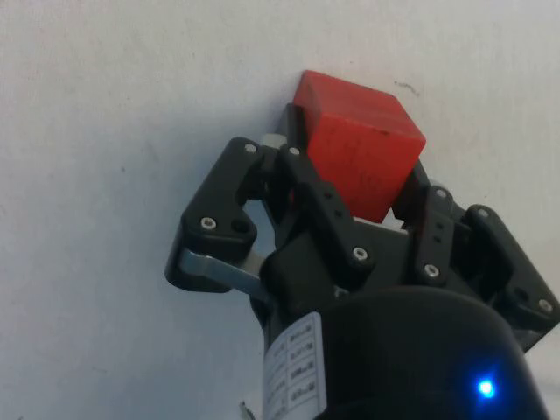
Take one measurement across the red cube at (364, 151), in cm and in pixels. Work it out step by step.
True span ≈ 4.9 cm
Edge pixels: (304, 121), (408, 173)
Apparent span = sqrt((408 - 304)^2 + (173 - 121)^2) = 116 px
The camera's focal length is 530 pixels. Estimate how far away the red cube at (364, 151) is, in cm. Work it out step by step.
Depth = focal length * true span / apparent span = 530 * 4.9 / 116 = 22.4 cm
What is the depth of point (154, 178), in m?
0.271
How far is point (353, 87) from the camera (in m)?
0.253
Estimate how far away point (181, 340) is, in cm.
34.5
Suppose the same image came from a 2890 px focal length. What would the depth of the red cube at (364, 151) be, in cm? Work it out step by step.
Depth = focal length * true span / apparent span = 2890 * 4.9 / 116 = 122.1 cm
